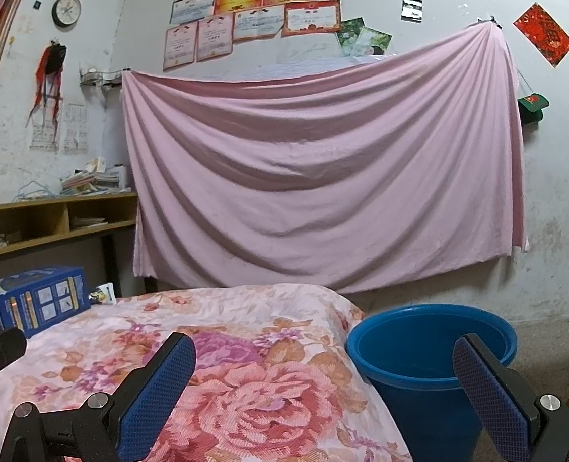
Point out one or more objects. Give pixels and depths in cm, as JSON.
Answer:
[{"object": "blue bucket", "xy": [429, 363], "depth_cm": 50.0}]

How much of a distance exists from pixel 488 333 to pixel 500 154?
38.48 inches

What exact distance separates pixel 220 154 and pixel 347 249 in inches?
26.38

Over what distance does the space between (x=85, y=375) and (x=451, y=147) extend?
132.5cm

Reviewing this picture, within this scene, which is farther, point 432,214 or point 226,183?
point 226,183

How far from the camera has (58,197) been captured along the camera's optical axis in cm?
88.2

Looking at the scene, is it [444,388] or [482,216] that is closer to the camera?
[444,388]

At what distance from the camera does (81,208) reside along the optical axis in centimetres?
113.5

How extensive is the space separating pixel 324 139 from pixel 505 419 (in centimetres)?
125.3

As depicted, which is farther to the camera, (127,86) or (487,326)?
(127,86)

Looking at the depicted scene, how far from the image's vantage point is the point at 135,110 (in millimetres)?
1316

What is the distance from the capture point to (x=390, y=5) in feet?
3.670

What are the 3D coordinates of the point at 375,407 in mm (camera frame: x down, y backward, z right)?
(184, -275, 91)

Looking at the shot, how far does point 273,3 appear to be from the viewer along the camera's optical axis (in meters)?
1.229

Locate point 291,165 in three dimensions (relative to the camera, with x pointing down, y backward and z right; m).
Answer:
(-0.268, -1.246, 0.025)

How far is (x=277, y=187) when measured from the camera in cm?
128.1

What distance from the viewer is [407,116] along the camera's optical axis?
113.4 centimetres

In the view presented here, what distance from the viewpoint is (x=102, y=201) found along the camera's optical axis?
4.147ft
